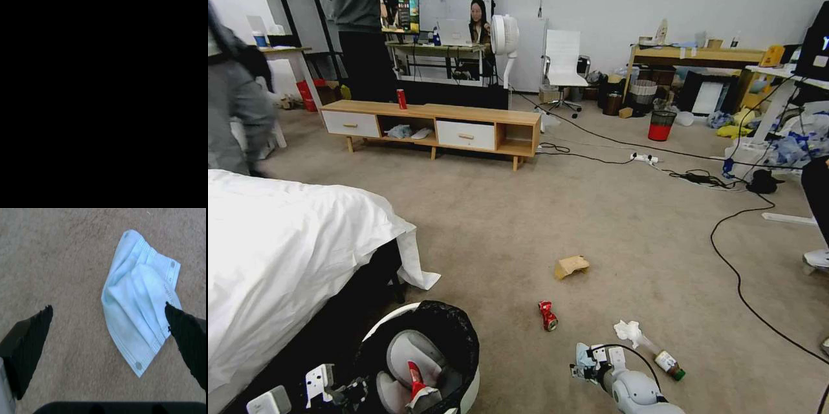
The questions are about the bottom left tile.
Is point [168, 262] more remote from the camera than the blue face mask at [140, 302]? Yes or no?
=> yes
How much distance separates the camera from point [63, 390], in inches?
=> 6.1
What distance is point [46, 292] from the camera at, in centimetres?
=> 17.8
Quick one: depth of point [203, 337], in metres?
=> 0.083
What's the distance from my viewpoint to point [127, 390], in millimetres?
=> 154
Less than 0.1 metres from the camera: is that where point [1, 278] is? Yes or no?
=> no
